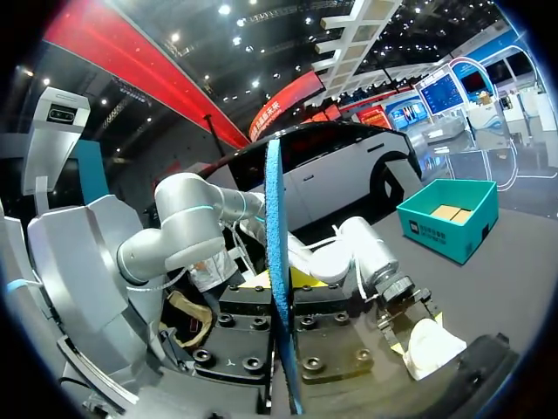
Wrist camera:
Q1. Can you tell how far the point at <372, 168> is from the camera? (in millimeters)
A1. 2592mm

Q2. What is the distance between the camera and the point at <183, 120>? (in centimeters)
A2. 538.1cm

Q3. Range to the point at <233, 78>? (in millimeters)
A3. 5127mm

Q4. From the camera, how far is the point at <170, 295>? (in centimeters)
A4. 160.7cm

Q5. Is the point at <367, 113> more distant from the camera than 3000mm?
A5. Yes

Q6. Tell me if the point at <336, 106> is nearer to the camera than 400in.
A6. Yes

